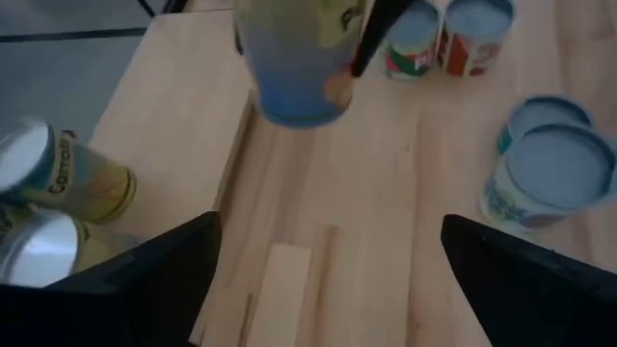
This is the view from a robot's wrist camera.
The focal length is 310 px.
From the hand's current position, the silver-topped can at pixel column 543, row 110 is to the right.
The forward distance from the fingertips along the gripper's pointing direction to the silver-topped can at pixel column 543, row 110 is 0.19 m.
